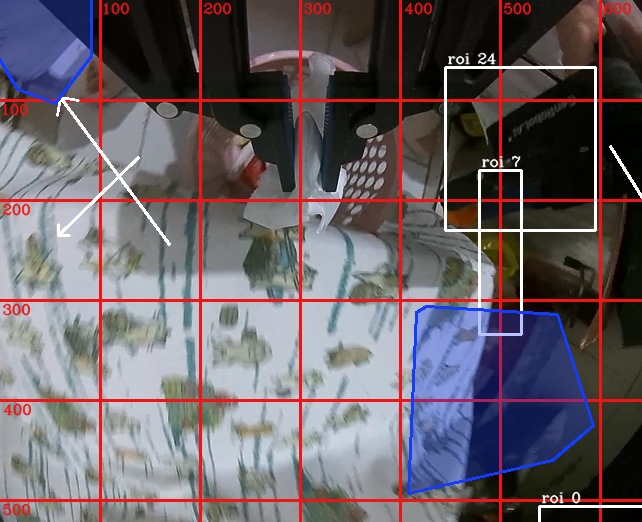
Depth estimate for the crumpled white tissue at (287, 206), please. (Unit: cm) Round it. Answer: 13
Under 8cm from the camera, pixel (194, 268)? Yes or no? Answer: no
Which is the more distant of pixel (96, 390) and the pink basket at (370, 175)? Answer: pink basket at (370, 175)
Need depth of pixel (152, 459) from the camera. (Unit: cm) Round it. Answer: 19
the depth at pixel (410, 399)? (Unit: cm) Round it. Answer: 28
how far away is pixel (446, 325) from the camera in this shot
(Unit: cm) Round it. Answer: 25
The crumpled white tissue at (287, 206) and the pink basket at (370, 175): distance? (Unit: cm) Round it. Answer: 25
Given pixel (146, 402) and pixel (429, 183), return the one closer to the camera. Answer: pixel (146, 402)
